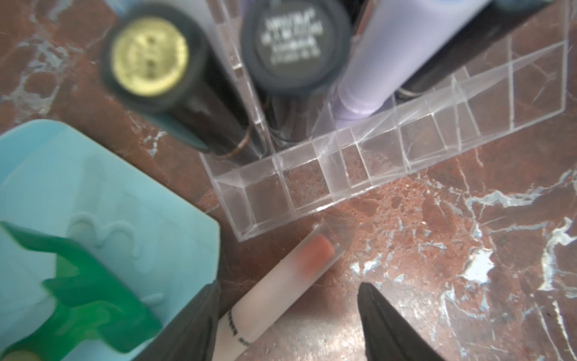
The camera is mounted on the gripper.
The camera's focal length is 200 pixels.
How far does the organizer near [503, 93] sit to either side of the jaws? No need to be exact. -> 133 millimetres right
Gripper-frame vertical error to the organizer near [503, 93]? No need to be exact. -> 76 millimetres up
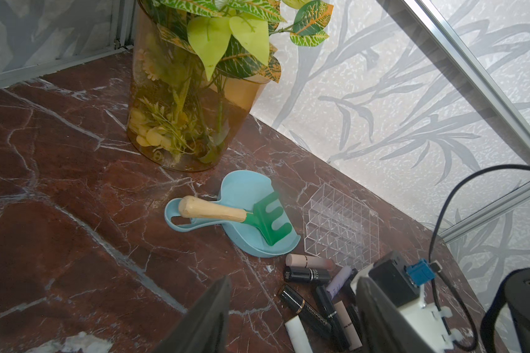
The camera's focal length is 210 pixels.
How far does the blue scoop sit to either side of the jaws? No need to be exact. -> 79 millimetres left
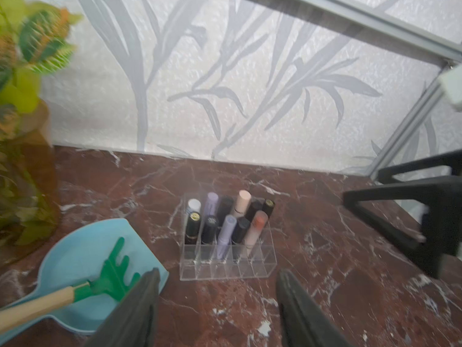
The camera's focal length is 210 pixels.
How far does the organizer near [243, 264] sit to either side of the jaws? No need to be exact. -> 44 millimetres right
